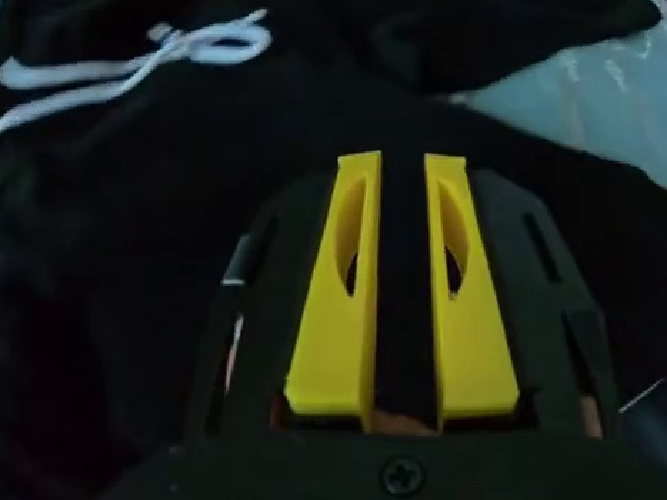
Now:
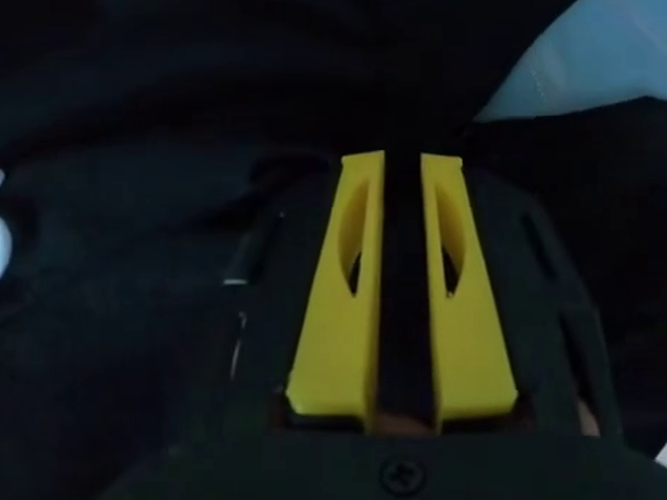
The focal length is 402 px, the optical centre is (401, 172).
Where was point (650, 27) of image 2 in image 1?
[654, 134]
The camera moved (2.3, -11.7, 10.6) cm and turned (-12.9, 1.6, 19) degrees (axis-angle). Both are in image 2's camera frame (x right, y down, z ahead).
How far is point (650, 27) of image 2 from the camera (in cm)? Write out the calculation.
Same point in image 1: (654, 134)
Lens distortion: too large to triangulate
Estimated depth ≈ 34.8 cm
